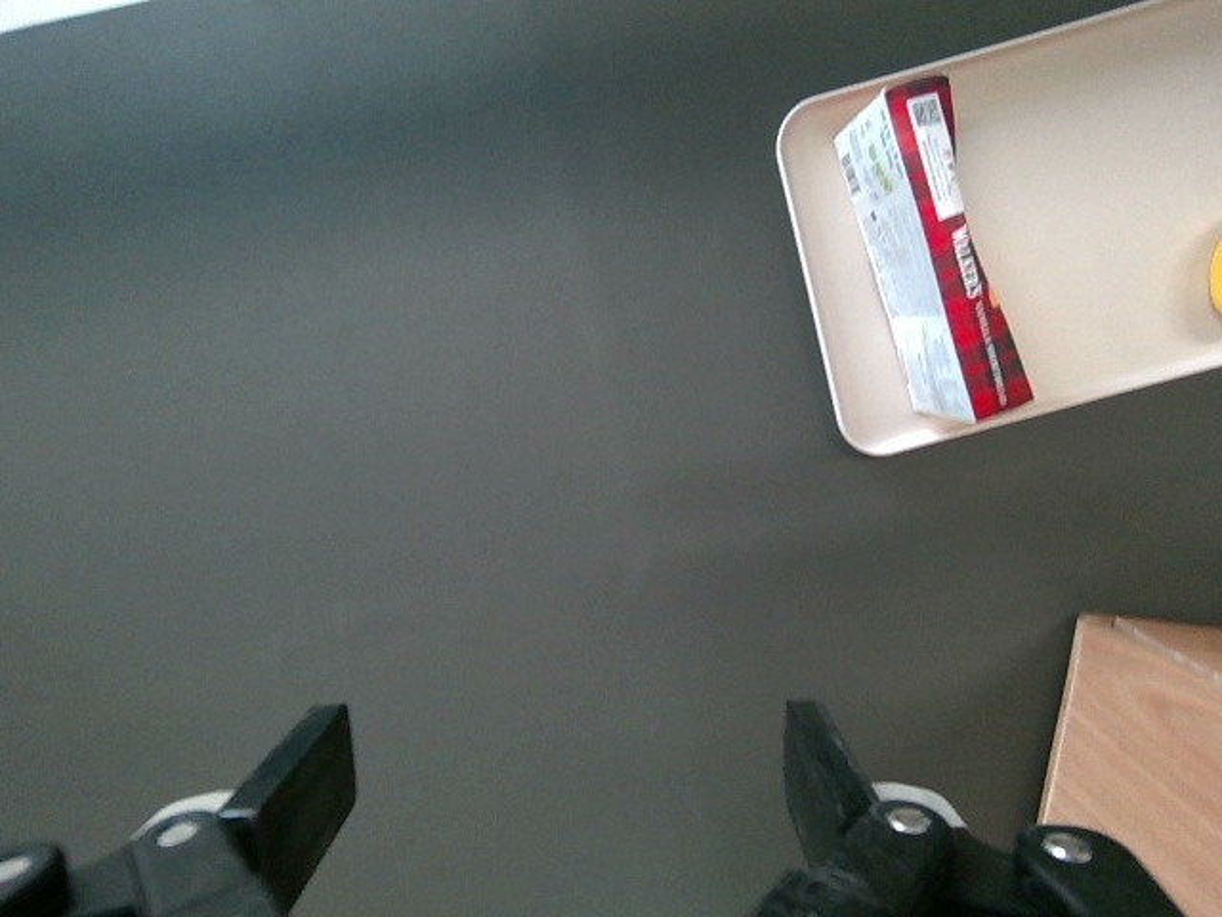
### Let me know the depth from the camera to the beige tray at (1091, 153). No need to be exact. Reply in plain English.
54 cm from the camera.

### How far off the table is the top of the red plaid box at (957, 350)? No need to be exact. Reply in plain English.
It reaches 11 cm.

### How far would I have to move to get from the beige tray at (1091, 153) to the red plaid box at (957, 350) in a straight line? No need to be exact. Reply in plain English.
About 22 cm, straight-line.

